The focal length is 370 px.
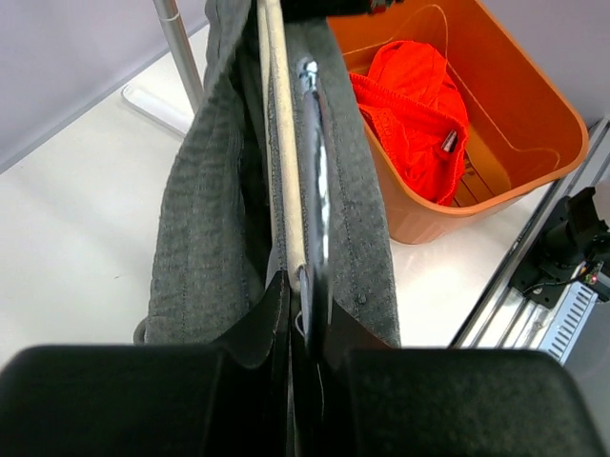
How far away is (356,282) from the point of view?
0.16m

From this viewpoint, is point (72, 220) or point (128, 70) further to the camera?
point (128, 70)

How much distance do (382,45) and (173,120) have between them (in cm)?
38.8

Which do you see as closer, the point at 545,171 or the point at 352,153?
the point at 352,153

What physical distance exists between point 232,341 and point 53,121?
72.2 centimetres

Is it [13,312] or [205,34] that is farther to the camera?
[205,34]

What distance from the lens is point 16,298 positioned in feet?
1.69

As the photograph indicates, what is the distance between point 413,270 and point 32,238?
573 millimetres

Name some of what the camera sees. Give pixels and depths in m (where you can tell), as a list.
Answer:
- orange plastic tub (515,124): 0.563 m
- mid-grey fabric shorts (206,218): 0.187 m
- pale straight hanger bar (283,144)

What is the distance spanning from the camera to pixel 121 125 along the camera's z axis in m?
0.64

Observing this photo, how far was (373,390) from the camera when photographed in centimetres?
3.2

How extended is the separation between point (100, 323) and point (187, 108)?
383mm

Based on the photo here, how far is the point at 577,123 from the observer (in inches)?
18.64

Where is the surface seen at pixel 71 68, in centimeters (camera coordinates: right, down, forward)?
(-38.4, -26.8, 60.1)

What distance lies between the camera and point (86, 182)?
590 millimetres

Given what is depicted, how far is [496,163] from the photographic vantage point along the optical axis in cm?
61.1

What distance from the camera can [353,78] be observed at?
1.826 ft

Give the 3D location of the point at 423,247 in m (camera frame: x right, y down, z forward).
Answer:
(0.182, 0.024, 0.577)
